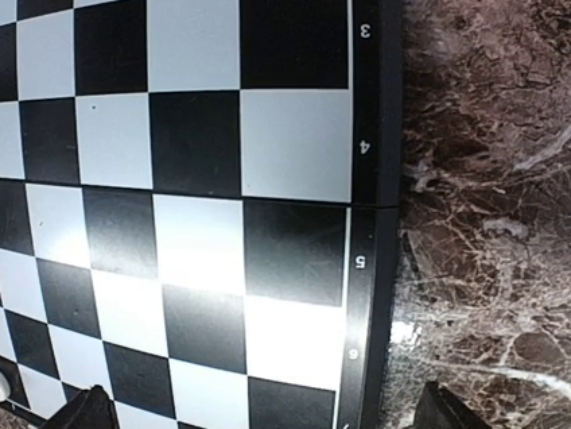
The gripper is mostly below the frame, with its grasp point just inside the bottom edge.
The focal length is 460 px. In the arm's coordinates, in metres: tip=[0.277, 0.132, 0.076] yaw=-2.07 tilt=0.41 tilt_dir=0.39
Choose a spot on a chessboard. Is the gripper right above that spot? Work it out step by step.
Chessboard: at (194, 128)
Spot straight below the gripper: (315, 321)
Offset right in the image ≈ -0.039 m
Offset up in the image ≈ 0.059 m
Image right, in the arm's axes = (cos(yaw), sin(yaw)) = (cos(-2.07), sin(-2.07)) = (-0.479, -0.878)
Image up, in the arm's axes = (-sin(yaw), cos(yaw)) = (0.878, -0.479)
Move = offset right × image right + offset up × image up = -0.039 × (-0.479, -0.878) + 0.059 × (0.878, -0.479) = (0.070, 0.006) m
New position = tip + move = (0.277, 0.132) + (0.070, 0.006) = (0.347, 0.138) m
Length of the move = √(0.070² + 0.006²) = 0.070 m
Lined up (within 0.02 m)? 0.070 ≥ 0.02, so no
